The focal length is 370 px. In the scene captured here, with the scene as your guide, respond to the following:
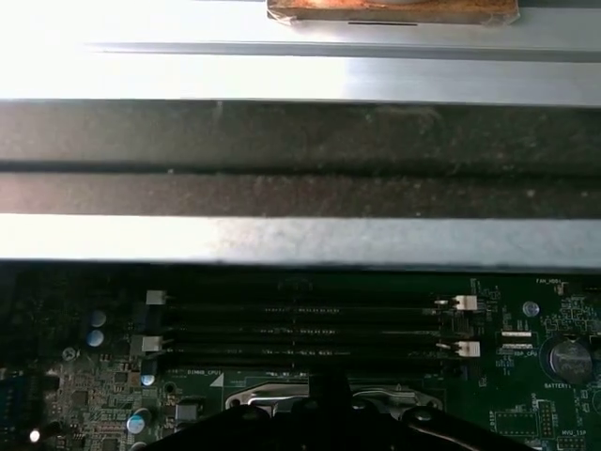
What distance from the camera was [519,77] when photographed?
0.229m

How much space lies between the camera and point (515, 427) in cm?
17.6

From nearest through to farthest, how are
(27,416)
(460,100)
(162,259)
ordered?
1. (162,259)
2. (27,416)
3. (460,100)

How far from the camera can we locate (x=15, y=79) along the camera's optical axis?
0.746 ft

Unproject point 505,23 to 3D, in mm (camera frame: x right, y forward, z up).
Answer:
(130, 234, 131)

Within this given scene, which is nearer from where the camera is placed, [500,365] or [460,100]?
[500,365]

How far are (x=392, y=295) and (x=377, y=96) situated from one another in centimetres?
12.2

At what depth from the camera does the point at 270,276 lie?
188mm

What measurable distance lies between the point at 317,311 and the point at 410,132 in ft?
0.496

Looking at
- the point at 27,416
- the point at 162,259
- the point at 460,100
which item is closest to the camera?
the point at 162,259

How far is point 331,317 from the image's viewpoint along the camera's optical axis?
183 mm

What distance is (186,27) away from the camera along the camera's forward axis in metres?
0.235

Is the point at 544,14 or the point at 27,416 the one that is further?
the point at 544,14

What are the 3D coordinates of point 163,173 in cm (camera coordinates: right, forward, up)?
(-1.5, 4.2, 0.6)

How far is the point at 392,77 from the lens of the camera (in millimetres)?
229

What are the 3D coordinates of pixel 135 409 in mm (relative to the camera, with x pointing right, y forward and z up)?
(-79, 176, -86)

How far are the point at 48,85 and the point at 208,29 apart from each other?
0.105 m

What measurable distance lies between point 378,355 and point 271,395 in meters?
0.055

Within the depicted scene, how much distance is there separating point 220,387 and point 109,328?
0.062 m

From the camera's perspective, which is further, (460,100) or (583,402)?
(460,100)

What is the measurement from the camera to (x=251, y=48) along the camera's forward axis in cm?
23.3

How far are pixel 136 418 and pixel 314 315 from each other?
94mm

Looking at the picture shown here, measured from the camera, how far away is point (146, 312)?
0.168 meters
